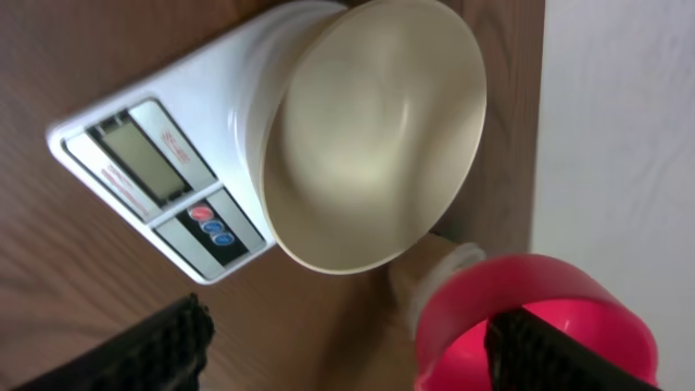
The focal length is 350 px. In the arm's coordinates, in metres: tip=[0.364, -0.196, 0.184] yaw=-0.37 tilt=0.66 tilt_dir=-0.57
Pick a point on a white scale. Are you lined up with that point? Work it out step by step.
White scale: pixel (153, 147)
Spot straight below the gripper: (177, 125)
Error right in the image ≈ -0.015 m
Error up in the image ≈ -0.010 m
Image right, in the arm's axes = (cos(yaw), sin(yaw)) = (cos(-0.37), sin(-0.37)) = (0.932, -0.362)
Image up, in the arm's axes = (-sin(yaw), cos(yaw)) = (0.362, 0.932)
Move = error right * image right + error up * image up = -0.015 * (0.932, -0.362) + (-0.010) * (0.362, 0.932) = (-0.018, -0.004) m
Goal = tip + move = (0.364, -0.196) + (-0.018, -0.004) = (0.346, -0.200) m
Distance to move = sqrt((-0.018)^2 + (-0.004)^2) = 0.018 m
Lined up (within 0.02 m)? 0.018 < 0.02, so yes
